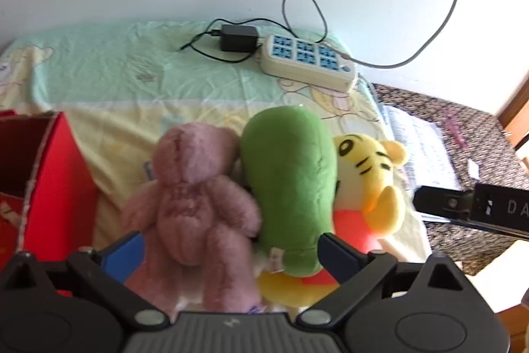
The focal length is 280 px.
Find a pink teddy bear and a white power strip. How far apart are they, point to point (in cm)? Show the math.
Pink teddy bear: pixel (191, 202), depth ≈ 19.8 cm
White power strip: pixel (309, 62), depth ≈ 44.2 cm
Gap in the image plane ≈ 25.5 cm
Depth gap = 44.2 - 19.8 = 24.4 cm
Total distance = sqrt(gap in the image plane^2 + depth gap^2) = sqrt(25.5^2 + 24.4^2) = 35.3 cm
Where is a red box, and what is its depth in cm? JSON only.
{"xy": [54, 187], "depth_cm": 18.5}
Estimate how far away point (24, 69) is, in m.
0.413
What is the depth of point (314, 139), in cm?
19.6
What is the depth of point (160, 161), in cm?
20.7
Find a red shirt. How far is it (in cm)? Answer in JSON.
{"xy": [356, 228], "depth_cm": 22.9}
